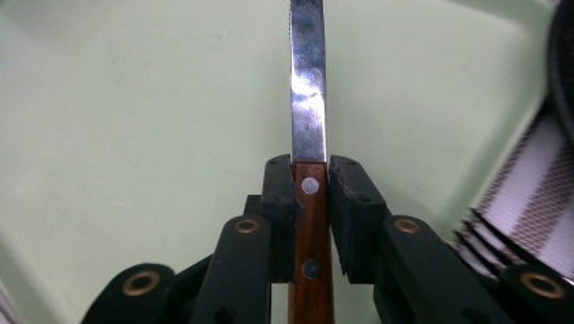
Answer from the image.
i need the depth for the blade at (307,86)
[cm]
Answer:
approx. 9.5 cm
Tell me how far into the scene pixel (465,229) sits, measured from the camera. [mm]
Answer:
approx. 123 mm
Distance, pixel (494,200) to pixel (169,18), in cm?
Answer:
approx. 22.0 cm
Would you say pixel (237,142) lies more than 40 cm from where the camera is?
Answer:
no
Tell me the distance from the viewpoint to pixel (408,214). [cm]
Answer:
approx. 12.7 cm
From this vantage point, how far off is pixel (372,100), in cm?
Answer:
approx. 15.1 cm
